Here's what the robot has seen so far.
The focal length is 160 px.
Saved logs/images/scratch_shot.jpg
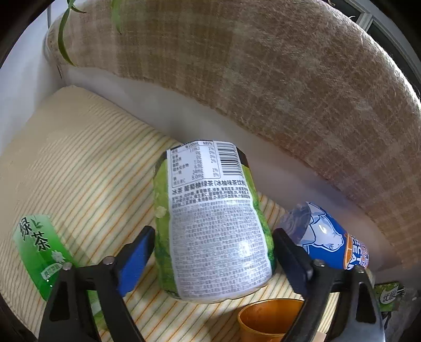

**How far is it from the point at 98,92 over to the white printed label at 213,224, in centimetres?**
28.9

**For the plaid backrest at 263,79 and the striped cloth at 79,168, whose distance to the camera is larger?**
striped cloth

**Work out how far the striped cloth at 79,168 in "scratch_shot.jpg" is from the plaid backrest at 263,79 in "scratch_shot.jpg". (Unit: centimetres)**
21.4

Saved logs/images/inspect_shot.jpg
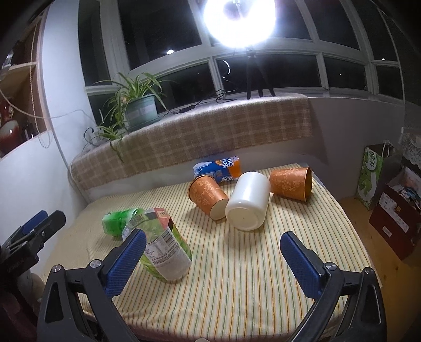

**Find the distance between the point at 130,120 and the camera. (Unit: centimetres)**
53.9

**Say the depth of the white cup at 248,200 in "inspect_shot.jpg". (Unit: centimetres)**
25.6

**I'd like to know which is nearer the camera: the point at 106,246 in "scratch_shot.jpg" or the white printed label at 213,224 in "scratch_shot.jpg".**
white printed label at 213,224 in "scratch_shot.jpg"

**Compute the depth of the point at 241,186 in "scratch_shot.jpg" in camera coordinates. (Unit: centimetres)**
9.6

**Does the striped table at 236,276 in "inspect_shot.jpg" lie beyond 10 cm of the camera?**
yes

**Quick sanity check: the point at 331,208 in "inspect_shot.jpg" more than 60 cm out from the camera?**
no

